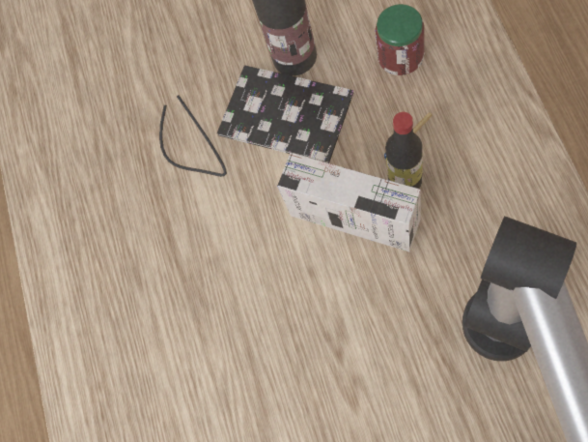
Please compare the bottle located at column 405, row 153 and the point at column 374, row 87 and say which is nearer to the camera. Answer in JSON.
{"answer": "bottle located at column 405, row 153"}
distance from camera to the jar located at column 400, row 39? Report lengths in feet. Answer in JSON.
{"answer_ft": 4}
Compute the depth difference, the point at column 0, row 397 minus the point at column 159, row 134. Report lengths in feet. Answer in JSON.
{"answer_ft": 2}
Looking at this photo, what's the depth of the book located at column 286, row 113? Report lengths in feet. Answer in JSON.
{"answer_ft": 5}
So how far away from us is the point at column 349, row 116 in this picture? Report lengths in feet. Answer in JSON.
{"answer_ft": 5}
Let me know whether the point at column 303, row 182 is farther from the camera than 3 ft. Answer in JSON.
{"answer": true}
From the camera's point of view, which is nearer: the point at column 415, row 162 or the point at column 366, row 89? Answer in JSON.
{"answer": "point at column 415, row 162"}
